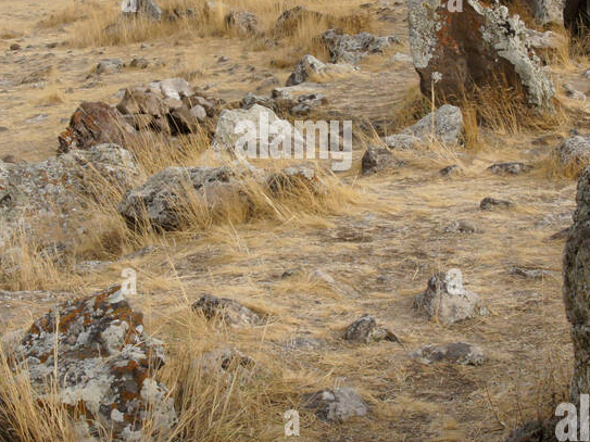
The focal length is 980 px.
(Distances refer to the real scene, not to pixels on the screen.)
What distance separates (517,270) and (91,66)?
956 centimetres

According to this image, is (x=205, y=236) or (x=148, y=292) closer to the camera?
(x=148, y=292)

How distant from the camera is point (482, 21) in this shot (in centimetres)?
864

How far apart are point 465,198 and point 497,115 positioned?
2.02 meters

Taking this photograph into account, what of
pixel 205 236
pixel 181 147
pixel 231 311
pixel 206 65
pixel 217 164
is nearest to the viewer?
pixel 231 311

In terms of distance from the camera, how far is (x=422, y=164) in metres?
7.54

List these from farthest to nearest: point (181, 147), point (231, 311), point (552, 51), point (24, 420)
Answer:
point (552, 51), point (181, 147), point (231, 311), point (24, 420)

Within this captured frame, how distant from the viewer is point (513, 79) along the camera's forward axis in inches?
335

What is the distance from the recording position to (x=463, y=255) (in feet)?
17.6

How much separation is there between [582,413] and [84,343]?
1.67 metres

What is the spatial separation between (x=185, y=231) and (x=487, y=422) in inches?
124

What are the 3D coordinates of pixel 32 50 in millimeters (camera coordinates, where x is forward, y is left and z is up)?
(15085, 4083, 2651)

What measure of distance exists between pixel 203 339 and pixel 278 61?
8.79m

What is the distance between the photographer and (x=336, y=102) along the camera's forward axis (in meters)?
10.0

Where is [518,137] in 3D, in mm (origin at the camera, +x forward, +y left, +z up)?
(8181, -1878, 704)

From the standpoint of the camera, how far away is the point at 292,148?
8087 mm

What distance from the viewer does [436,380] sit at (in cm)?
382

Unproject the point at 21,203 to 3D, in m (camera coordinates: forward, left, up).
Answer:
(6.42, 1.80, 0.12)

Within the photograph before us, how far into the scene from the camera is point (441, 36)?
28.8ft

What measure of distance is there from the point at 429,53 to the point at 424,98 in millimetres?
417

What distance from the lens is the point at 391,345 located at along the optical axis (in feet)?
13.7

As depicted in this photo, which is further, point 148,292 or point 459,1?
point 459,1

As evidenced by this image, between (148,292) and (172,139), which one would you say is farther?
(172,139)
